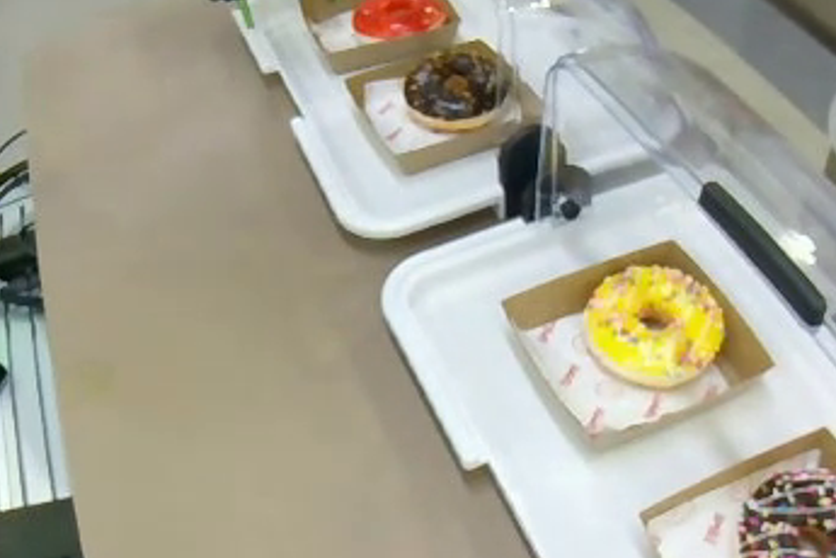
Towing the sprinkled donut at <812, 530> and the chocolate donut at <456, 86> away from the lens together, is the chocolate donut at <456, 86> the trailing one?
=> no
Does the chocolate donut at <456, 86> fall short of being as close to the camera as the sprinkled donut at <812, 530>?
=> yes
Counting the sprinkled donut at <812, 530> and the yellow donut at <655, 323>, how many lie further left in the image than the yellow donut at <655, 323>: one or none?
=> none
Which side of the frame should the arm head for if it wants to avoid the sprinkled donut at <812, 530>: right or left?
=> left
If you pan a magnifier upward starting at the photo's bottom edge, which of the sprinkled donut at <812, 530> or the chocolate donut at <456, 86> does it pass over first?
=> the sprinkled donut
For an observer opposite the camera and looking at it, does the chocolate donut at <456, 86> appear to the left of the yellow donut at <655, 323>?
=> no
